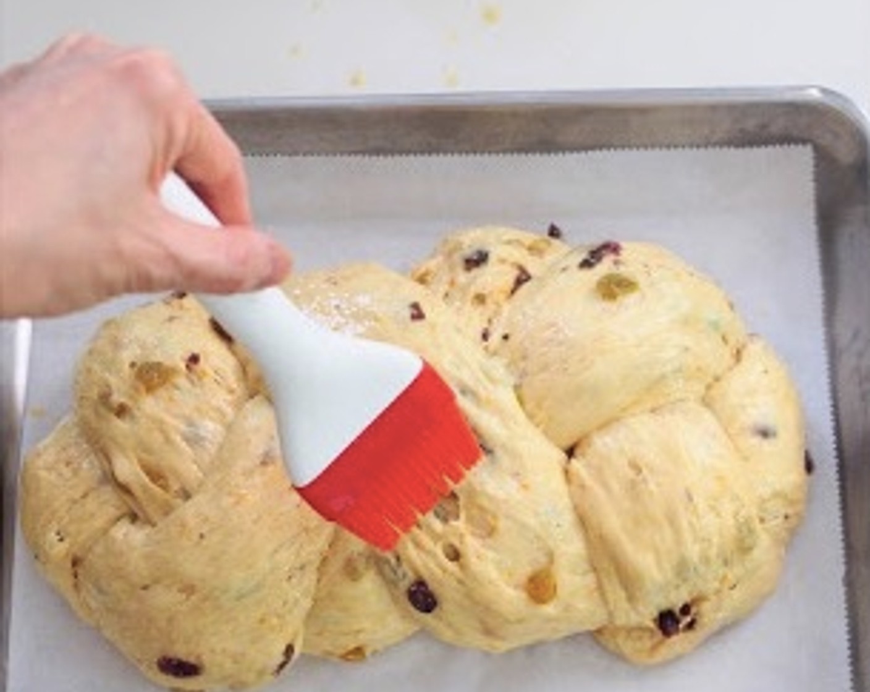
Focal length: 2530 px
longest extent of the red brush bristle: 49 mm
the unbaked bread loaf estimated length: 237 mm
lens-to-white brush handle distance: 716 mm
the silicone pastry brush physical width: 48 mm
